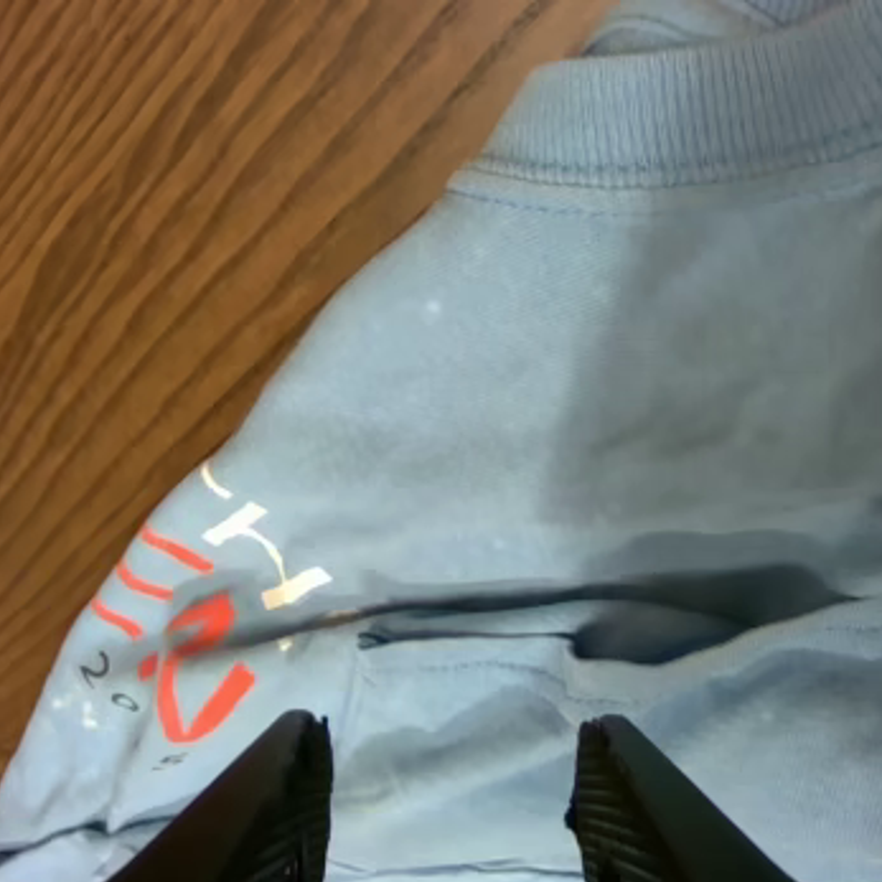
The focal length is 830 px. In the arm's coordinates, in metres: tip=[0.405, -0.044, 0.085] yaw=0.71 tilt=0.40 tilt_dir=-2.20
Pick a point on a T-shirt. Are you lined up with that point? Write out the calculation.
T-shirt: at (664, 471)
Where the gripper would land: (607, 449)
Gap right in the picture: about 0.011 m
Gap up in the picture: about -0.003 m
Picture right, in the arm's axes = (cos(yaw), sin(yaw)) = (cos(0.71), sin(0.71)) = (0.758, 0.652)
Picture up, in the arm's axes = (-sin(yaw), cos(yaw)) = (-0.652, 0.758)
Move = gap right * picture right + gap up * picture up = 0.011 * (0.758, 0.652) + (-0.003) * (-0.652, 0.758) = (0.010, 0.005) m
Goal = tip + move = (0.405, -0.044) + (0.010, 0.005) = (0.415, -0.039) m
Distance to move = sqrt(0.010^2 + 0.005^2) = 0.011 m
Lined up (within 0.02 m)? 0.011 < 0.02, so yes
